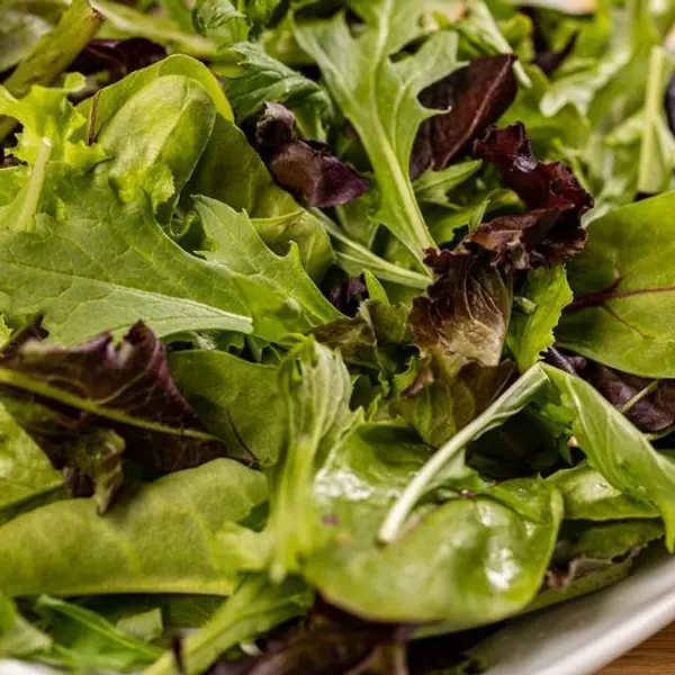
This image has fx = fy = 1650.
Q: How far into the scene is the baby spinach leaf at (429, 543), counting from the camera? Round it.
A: Approximately 28 cm.
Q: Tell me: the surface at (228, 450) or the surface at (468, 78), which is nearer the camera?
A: The surface at (228, 450) is closer.
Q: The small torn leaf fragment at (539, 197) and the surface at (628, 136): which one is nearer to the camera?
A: The small torn leaf fragment at (539, 197) is closer to the camera.
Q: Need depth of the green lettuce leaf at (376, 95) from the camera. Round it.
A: Approximately 39 cm.
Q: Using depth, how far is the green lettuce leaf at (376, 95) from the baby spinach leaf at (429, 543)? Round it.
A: approx 14 cm
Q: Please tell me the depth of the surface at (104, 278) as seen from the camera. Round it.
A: Its depth is about 32 cm.
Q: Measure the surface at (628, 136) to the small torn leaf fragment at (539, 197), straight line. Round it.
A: It comes to 10 cm.
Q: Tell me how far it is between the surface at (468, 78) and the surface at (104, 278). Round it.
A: I get 12 cm.
